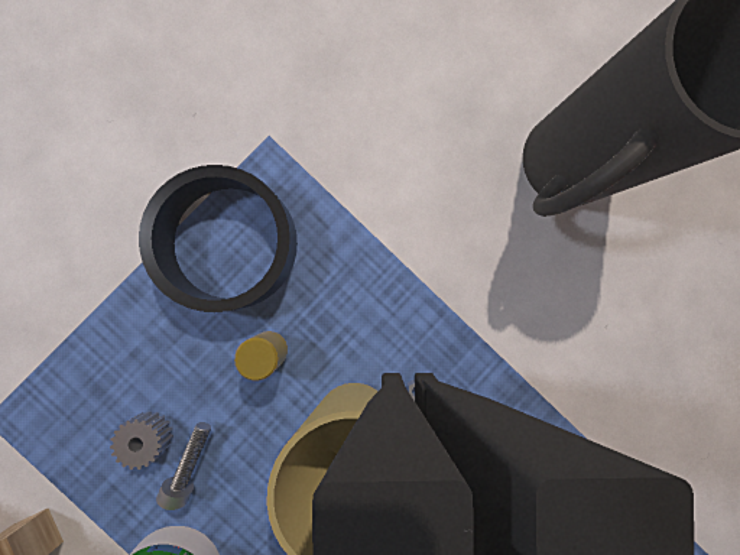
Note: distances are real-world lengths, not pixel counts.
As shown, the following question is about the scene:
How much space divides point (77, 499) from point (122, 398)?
0.072 m

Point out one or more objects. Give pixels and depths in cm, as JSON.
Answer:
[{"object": "mug", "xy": [643, 110], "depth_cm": 13.4}, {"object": "cube", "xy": [31, 535], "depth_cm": 19.2}, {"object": "cylinder", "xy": [260, 356], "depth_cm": 18.5}, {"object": "gear", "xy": [133, 447], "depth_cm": 19.9}, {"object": "bolt", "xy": [181, 484], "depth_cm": 19.7}]

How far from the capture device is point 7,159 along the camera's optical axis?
0.210 meters

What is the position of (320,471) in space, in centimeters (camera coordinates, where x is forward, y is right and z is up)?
(18.6, -3.0, -11.6)

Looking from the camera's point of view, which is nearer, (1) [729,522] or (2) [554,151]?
(2) [554,151]

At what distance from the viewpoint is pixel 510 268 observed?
22.2 cm

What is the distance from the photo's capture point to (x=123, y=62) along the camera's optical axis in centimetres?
21.5

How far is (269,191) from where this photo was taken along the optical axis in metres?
0.193

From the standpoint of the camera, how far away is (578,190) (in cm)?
14.8

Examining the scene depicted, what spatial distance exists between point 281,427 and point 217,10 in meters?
0.294

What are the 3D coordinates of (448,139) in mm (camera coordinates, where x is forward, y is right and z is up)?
(223, 57, 99)

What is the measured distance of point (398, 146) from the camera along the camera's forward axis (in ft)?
0.727

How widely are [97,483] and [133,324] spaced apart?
0.108 m

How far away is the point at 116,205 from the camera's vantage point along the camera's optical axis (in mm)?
213

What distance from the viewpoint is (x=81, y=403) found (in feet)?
0.682

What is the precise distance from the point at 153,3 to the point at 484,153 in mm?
255

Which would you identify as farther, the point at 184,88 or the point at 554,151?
the point at 184,88
